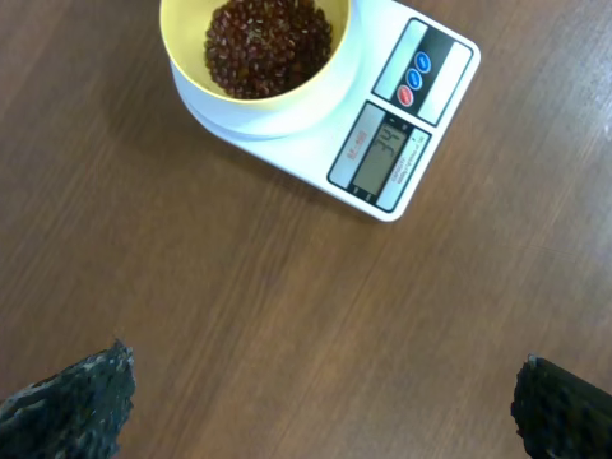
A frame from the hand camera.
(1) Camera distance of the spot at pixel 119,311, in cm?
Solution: 33.9 centimeters or so.
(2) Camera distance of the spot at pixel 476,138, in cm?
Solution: 31.4 centimeters or so.
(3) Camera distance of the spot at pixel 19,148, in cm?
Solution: 36.4 centimeters or so.
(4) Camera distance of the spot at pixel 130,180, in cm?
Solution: 34.8 centimeters or so.
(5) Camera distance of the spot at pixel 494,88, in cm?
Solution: 31.6 centimeters or so.
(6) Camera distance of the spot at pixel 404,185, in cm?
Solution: 30.3 centimeters or so.
